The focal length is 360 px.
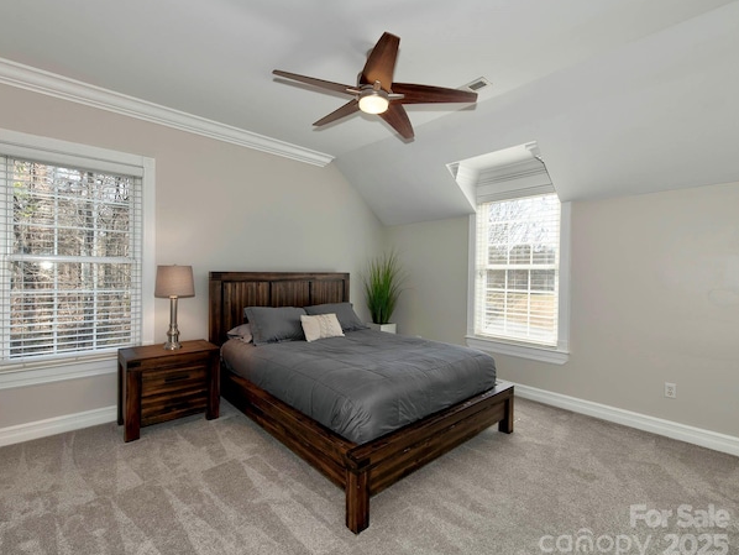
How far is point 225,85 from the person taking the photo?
2939mm

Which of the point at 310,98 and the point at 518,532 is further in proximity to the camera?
the point at 310,98

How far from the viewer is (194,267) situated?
3.65m

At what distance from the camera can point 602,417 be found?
11.2 ft

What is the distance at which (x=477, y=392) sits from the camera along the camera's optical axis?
113 inches

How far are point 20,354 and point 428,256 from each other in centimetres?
430

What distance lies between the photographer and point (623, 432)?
3.13m

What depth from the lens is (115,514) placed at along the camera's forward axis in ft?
6.35

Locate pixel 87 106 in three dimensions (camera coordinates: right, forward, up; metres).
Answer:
(-2.40, 3.03, 1.45)

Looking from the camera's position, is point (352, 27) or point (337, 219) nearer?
point (352, 27)

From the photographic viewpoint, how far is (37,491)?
83.2 inches

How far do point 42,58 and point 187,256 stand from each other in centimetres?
179

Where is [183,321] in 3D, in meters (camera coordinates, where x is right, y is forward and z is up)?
(-1.88, 3.60, -0.45)

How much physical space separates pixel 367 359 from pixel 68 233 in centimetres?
272

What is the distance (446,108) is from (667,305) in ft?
8.35

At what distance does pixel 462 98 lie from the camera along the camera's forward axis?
7.48 ft

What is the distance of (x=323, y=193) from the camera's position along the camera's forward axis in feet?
15.7

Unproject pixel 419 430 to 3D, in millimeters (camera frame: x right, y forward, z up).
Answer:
(310, 2254, -959)

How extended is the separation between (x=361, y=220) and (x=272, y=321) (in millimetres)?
2296

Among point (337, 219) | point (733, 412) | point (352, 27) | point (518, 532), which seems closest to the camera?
point (518, 532)

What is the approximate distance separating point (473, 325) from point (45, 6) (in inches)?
179

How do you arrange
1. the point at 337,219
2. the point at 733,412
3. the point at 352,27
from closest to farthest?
the point at 352,27 → the point at 733,412 → the point at 337,219

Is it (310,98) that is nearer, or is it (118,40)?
(118,40)
